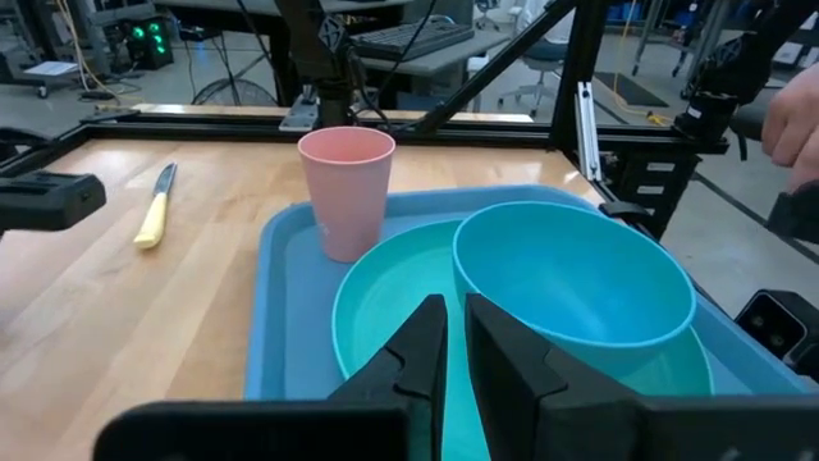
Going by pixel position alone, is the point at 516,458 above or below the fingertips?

In the image, the point at 516,458 is below the fingertips.

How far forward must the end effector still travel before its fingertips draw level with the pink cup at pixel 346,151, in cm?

Roughly 28.7 centimetres.

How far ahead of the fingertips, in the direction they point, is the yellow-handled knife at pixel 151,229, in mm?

I'd say 286 millimetres.

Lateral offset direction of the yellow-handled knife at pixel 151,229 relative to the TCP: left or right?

Easy: left.

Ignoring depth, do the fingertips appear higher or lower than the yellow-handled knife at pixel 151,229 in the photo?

The fingertips are lower in the photo.

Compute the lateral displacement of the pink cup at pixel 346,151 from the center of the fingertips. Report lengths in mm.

73 millimetres to the left, roughly.

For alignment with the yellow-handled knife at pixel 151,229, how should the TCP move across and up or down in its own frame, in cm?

It's 26.9 centimetres to the left and 7.8 centimetres down.

